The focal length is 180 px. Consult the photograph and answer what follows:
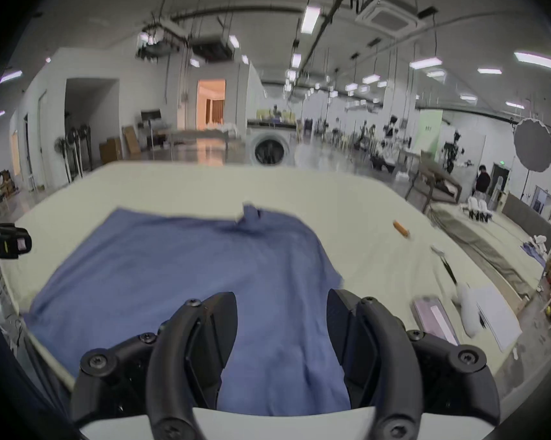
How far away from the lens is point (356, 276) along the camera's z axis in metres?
0.355

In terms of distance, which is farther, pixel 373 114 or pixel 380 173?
pixel 373 114

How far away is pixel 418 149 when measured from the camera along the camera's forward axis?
3.958 metres

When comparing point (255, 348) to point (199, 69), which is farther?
point (199, 69)

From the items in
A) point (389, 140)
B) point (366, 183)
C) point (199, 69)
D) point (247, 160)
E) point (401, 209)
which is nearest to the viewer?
point (401, 209)

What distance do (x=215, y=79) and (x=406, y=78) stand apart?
721.6 centimetres

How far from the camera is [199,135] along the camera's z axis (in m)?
1.854

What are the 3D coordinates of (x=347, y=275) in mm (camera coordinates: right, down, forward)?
(150, 119, 356)

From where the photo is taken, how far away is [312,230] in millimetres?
499

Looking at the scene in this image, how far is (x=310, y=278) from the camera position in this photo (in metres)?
0.350

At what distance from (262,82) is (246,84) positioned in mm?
1278

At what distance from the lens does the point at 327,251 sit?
42.3 cm

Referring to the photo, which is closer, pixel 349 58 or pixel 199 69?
pixel 199 69

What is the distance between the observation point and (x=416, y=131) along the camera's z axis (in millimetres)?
3993

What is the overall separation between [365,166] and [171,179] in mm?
5017

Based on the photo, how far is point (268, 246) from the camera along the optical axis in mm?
426

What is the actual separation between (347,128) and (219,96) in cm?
557.6

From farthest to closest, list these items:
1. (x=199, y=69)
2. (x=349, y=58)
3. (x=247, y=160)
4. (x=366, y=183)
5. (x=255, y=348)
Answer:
(x=349, y=58), (x=199, y=69), (x=247, y=160), (x=366, y=183), (x=255, y=348)

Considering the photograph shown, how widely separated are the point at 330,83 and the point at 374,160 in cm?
498.4

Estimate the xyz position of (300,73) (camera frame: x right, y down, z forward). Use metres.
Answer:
(0.971, -6.240, 6.137)

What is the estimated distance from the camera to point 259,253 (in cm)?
40.4

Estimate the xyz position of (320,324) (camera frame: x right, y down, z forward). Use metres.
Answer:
(0.072, 0.171, 0.263)

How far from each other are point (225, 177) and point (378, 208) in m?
0.706
